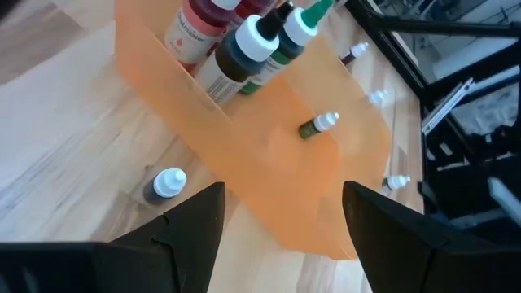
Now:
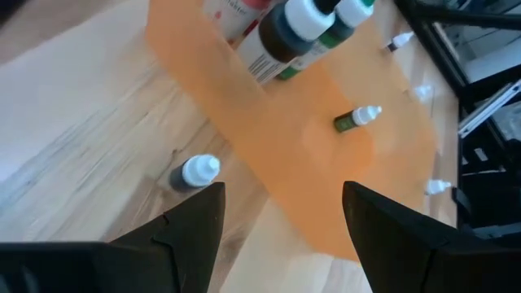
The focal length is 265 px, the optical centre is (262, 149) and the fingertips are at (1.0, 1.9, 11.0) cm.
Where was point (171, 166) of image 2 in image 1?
[144, 181]
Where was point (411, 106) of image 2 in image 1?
[369, 110]
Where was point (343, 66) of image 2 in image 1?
[302, 77]
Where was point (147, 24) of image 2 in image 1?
[115, 53]
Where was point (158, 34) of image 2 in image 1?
[126, 62]
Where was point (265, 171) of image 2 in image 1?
[233, 179]
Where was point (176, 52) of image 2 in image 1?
[143, 78]
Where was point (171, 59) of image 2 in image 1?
[139, 84]
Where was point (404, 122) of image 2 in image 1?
[363, 125]
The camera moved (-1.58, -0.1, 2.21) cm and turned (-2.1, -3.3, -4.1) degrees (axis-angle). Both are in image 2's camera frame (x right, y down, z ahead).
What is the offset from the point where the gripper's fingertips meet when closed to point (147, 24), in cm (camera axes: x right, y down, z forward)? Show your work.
In image 1: (115, 53)
Lens distortion: small, but the point shifts too little to triangulate reliably
Estimated depth ≈ 18.2 cm
Right of the camera ≈ -8.0 cm
Down from the camera ≈ -8.7 cm
Offset = (right, down, depth) - fingertips = (-8.0, -8.7, 18.2) - (1.0, 1.9, 11.0) = (-9.0, -10.6, 7.2) cm
Would the fingertips close on that exact spot? no
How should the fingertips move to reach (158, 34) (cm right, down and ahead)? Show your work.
In image 1: (126, 62)
Lens distortion: small
Corrected for the turn = (126, 62) rotated by (2.1, 3.3, 4.1) degrees = (150, 45)
Shift in y = 45 - 34 = 11 px
Pixels from centre = 45 - 149 = -104 px
Depth = (focal length * move down - pixels from centre * move ahead) / shift = (265 * (-0.1) - (-104) * 2.21) / 11 = (-26.5 - (-229.84)) / 11 = 203.34 / 11 = 18.5 cm
Right of the camera ≈ -7.4 cm
Down from the camera ≈ -8.1 cm
Offset = (right, down, depth) - fingertips = (-7.4, -8.1, 18.5) - (1.0, 1.9, 11.0) = (-8.4, -10.0, 7.5) cm
Would the fingertips close on that exact spot? no
